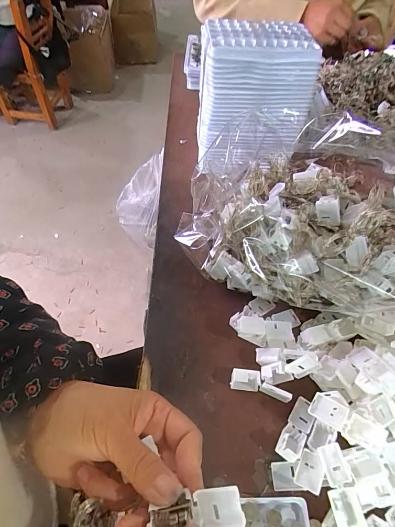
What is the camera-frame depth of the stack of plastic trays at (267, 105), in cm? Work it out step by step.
Edge pixels: (221, 19), (221, 174)
Real size across the view ~ 20.2 cm
Apparent size = 174 - 19 = 155 px
Focal length ~ 310 px
Depth = focal length * real size / apparent size = 310 * 20.2 / 155 = 40.4 cm
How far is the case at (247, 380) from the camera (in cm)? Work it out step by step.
Edge pixels: (230, 380), (260, 380)
Real size across the view ~ 2.8 cm
Apparent size = 260 - 230 = 30 px
Depth = focal length * real size / apparent size = 310 * 2.8 / 30 = 28.9 cm
